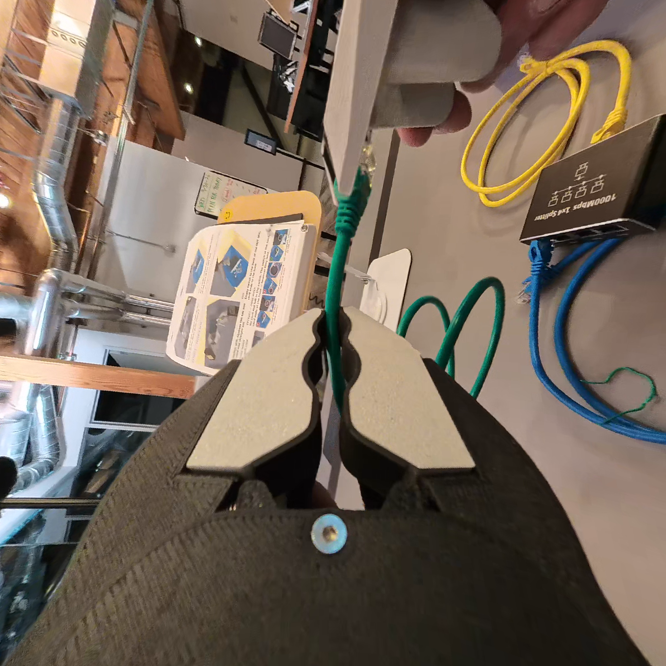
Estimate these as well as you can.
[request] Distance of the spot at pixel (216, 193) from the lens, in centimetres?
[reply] 148
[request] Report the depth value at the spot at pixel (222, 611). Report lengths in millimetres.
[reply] 41
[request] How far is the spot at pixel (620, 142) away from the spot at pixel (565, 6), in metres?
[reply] 0.11
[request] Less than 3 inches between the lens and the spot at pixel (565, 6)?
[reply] No
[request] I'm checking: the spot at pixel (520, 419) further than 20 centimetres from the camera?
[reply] Yes
